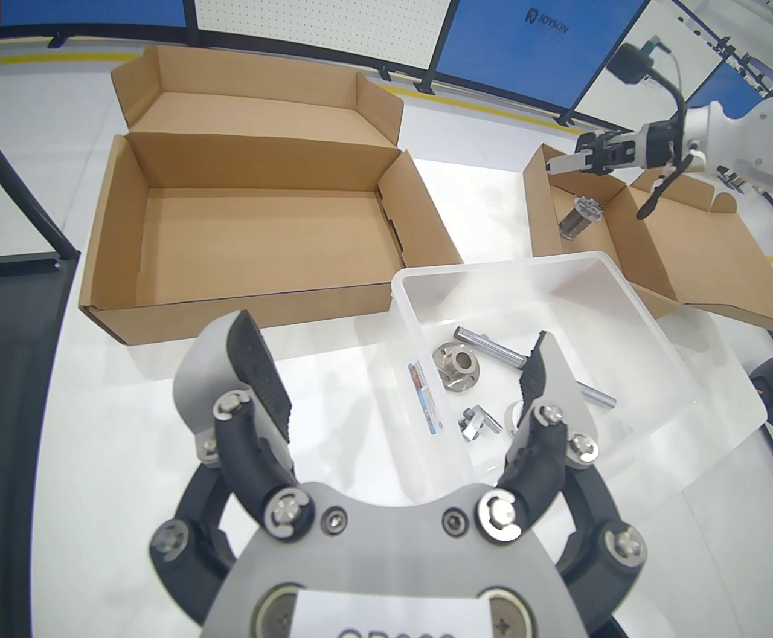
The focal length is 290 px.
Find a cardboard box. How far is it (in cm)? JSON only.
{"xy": [258, 185], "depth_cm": 37.1}
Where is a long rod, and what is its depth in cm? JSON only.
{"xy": [63, 249], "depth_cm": 44.8}
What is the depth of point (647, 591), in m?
0.250
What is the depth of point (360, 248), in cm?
37.4
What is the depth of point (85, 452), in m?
0.208
